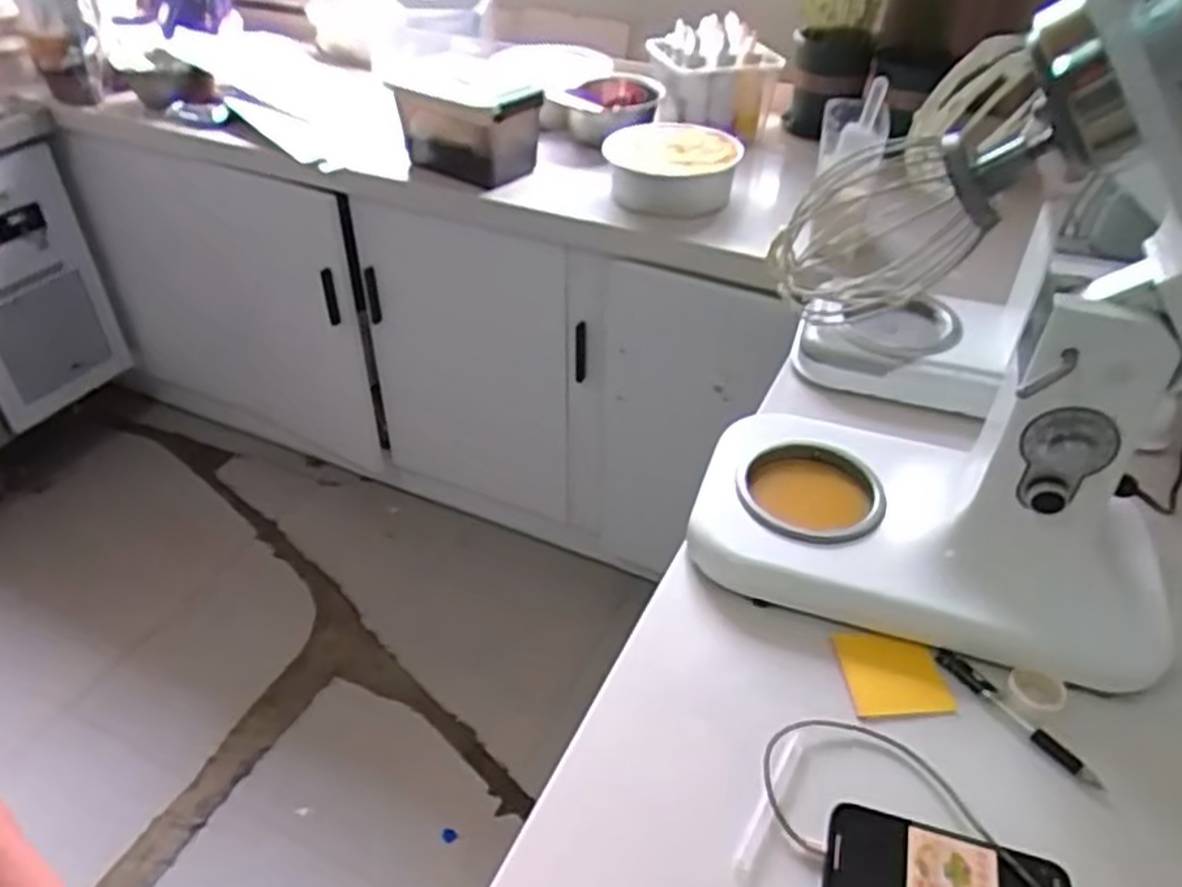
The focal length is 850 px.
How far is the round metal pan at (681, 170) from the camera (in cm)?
136.2
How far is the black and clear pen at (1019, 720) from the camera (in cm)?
63.8
